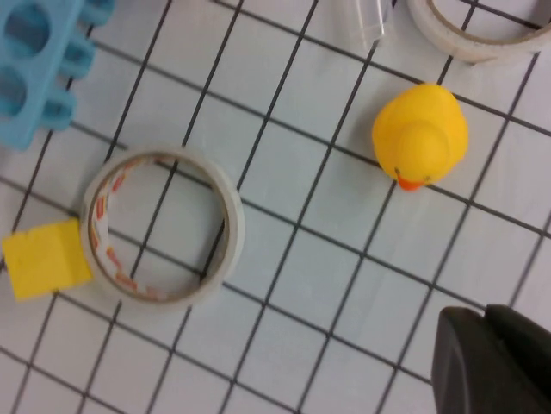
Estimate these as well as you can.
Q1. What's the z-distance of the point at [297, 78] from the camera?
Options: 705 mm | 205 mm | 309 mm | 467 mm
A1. 309 mm

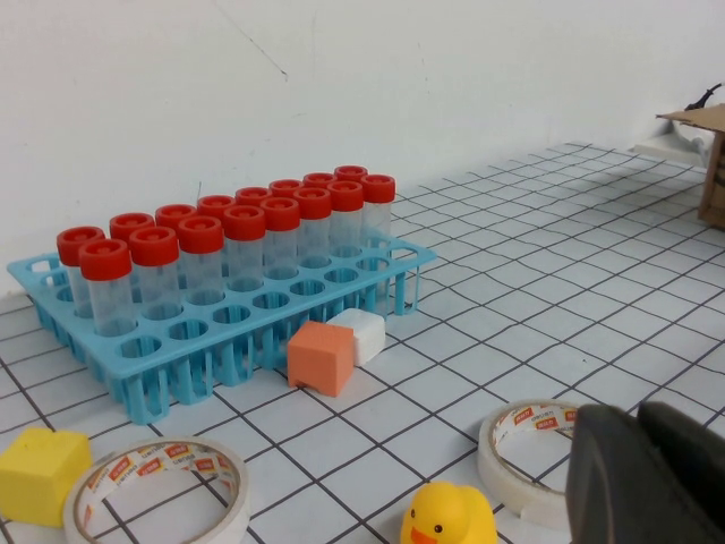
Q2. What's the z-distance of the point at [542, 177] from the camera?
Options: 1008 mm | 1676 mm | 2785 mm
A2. 1008 mm

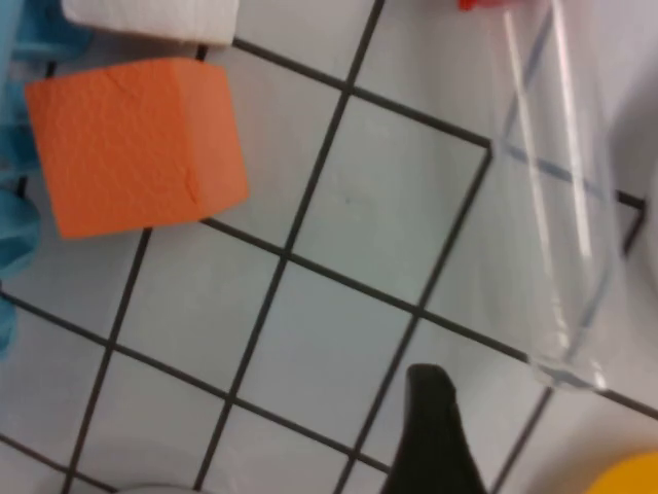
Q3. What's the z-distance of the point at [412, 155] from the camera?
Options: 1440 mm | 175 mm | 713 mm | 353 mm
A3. 175 mm

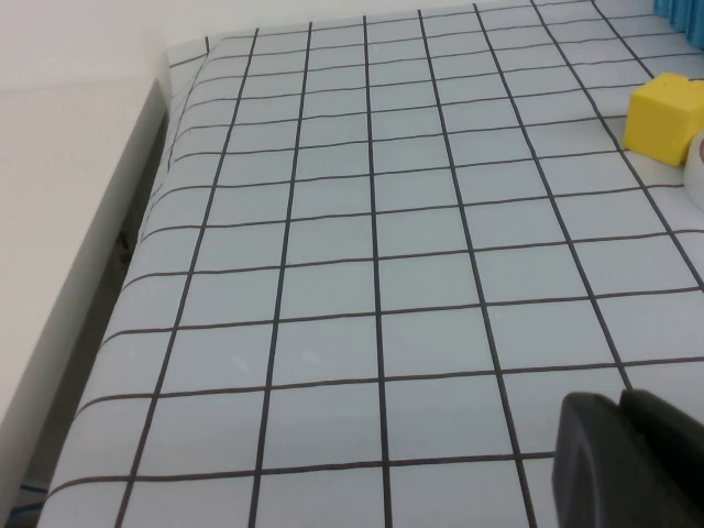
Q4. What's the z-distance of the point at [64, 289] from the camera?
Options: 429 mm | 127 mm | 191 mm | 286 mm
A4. 429 mm

